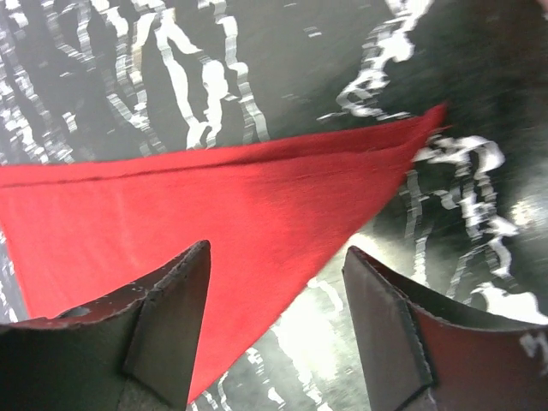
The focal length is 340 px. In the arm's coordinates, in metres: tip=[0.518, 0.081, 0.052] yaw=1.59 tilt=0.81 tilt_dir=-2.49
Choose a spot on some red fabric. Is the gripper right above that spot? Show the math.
Red fabric: at (276, 205)
Spot straight below the gripper: (309, 231)
Gap right in the image: about -0.020 m
Gap up in the image: about 0.011 m
Image right, in the arm's axes = (cos(yaw), sin(yaw)) = (cos(1.59), sin(1.59)) = (-0.019, 1.000)
Image up, in the arm's axes = (-sin(yaw), cos(yaw)) = (-1.000, -0.019)
Move = gap right * image right + gap up * image up = -0.020 * (-0.019, 1.000) + 0.011 * (-1.000, -0.019) = (-0.011, -0.020) m
New position = tip + move = (0.518, 0.081) + (-0.011, -0.020) = (0.507, 0.061) m
Length of the move = sqrt((-0.011)^2 + (-0.020)^2) = 0.023 m
Lined up (within 0.02 m)? 0.023 >= 0.02, so no
